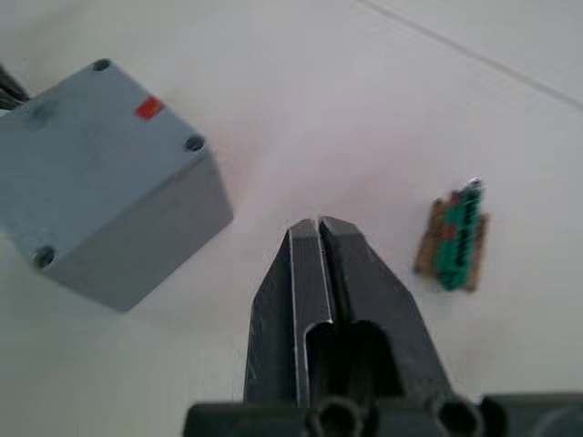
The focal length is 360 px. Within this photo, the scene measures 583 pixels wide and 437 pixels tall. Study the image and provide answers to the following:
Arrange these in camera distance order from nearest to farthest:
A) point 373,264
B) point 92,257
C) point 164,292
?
point 373,264 < point 92,257 < point 164,292

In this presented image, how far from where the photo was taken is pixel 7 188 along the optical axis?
122 millimetres

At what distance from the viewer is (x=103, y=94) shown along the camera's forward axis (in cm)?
14.3

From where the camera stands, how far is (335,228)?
8.3cm

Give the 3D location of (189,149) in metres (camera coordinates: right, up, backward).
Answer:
(-0.038, 0.026, -0.132)

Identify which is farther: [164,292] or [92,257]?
[164,292]

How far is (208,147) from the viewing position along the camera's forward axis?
0.438 ft

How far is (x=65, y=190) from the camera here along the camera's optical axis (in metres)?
0.12

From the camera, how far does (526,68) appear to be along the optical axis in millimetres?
210

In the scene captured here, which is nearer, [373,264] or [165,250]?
[373,264]

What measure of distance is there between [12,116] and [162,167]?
0.07m

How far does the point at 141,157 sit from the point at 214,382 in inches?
3.59

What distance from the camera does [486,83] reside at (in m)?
0.21

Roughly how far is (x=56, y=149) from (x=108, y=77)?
0.134ft

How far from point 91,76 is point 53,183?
2.23 inches

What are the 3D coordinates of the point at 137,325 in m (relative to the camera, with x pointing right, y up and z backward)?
(-0.068, -0.047, -0.155)

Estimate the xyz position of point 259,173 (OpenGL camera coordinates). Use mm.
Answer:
(-17, 24, -186)

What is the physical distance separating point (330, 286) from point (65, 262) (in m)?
0.09

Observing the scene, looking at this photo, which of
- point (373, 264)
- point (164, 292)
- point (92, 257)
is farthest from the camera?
point (164, 292)

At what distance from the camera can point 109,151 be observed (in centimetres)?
12.7

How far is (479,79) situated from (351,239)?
0.606 feet

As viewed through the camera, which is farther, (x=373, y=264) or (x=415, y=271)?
(x=415, y=271)

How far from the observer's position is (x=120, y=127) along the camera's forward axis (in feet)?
0.43
